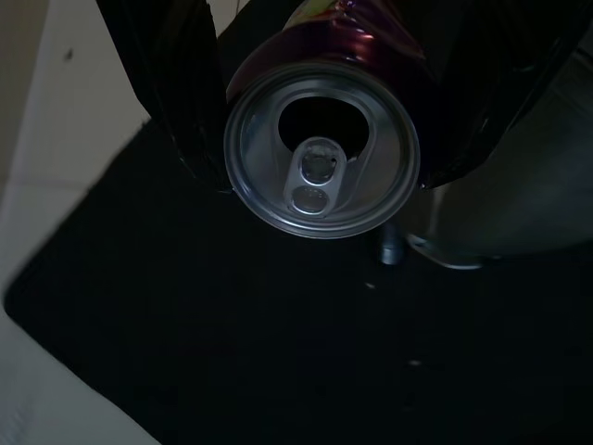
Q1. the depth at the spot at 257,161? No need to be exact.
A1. approx. 4in

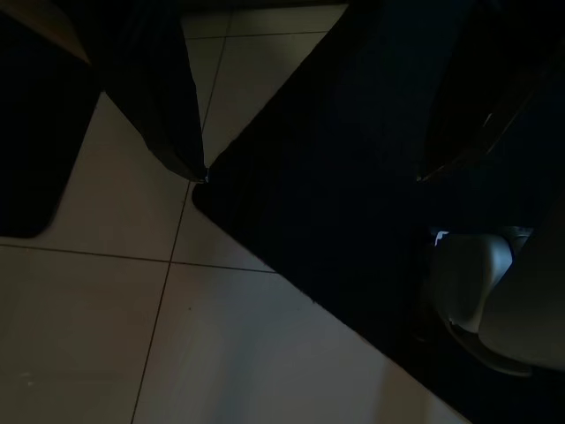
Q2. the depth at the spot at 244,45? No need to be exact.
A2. approx. 33in

